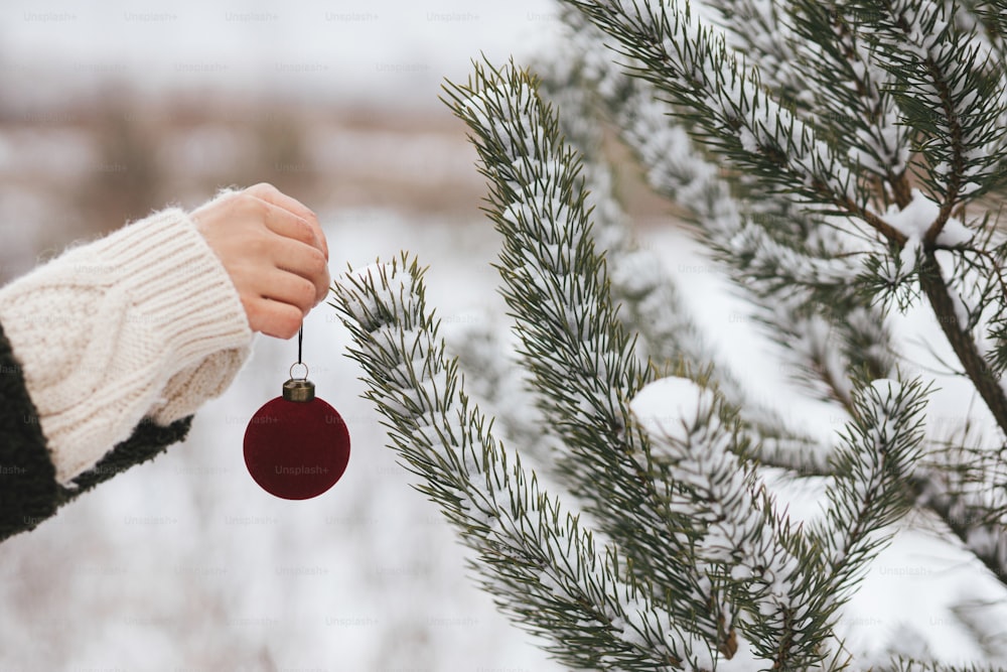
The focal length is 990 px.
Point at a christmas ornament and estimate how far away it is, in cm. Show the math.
Pixel: (297, 440)
Edges: (293, 499), (301, 329)
Span in the image = sqrt((301 - 293)**2 + (499 - 329)**2) = 170 px
Actual span ~ 9.5 cm
Depth = focal length * actual span / span in the image = 990 * 9.5 / 170 = 55.3 cm
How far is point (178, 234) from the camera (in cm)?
50.8
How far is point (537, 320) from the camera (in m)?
0.476
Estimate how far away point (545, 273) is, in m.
0.471
